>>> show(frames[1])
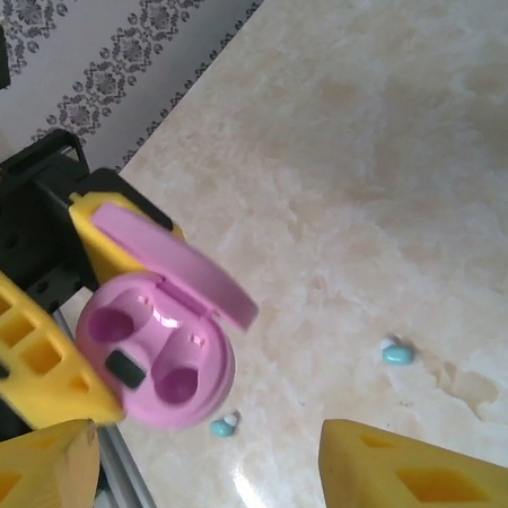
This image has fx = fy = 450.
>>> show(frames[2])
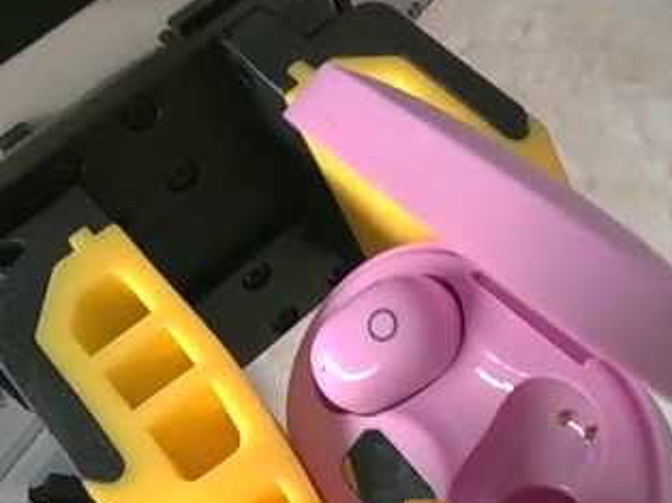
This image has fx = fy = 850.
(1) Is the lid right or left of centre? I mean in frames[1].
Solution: left
